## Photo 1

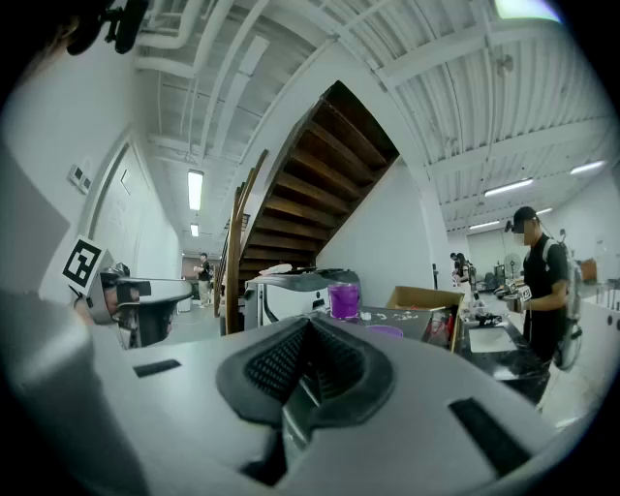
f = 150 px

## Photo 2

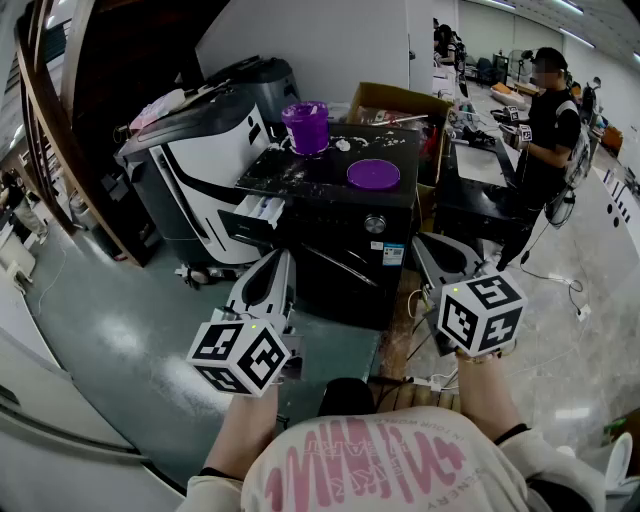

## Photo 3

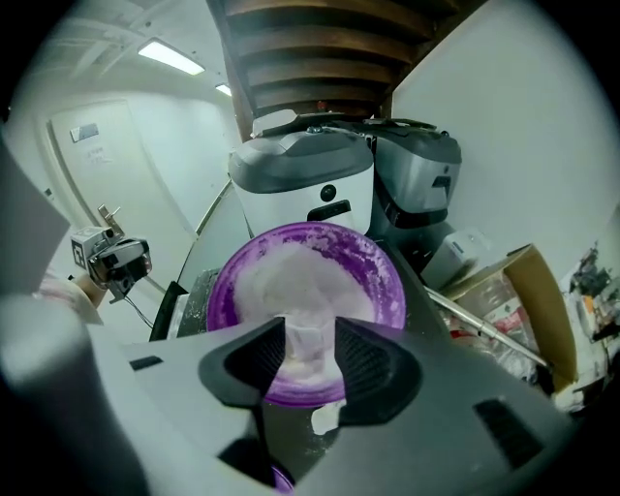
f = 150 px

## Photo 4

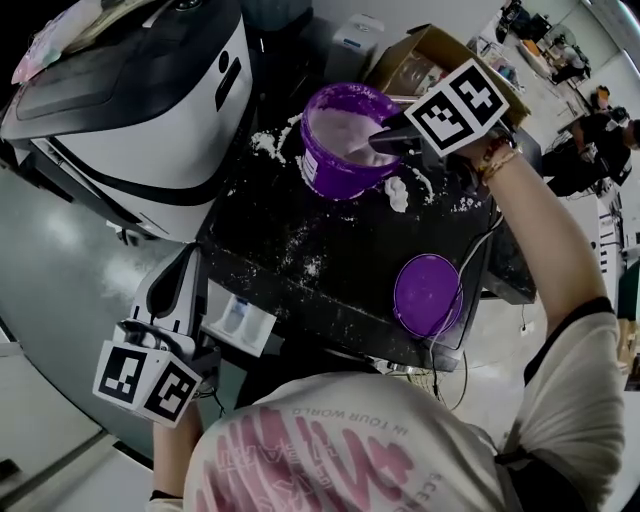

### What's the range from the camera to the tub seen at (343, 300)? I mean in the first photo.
0.69 m

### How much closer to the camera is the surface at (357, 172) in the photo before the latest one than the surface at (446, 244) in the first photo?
1.24 m

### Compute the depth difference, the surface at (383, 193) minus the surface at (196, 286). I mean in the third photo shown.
0.44 m

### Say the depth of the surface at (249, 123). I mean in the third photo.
1.02 m

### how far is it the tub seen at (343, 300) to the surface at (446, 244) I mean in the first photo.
2.06 m

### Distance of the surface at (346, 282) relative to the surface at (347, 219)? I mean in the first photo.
0.98 m

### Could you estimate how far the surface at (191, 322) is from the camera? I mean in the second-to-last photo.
0.24 m

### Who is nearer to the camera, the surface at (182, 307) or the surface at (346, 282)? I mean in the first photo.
The surface at (346, 282)

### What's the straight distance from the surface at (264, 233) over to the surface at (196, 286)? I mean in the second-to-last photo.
0.30 m

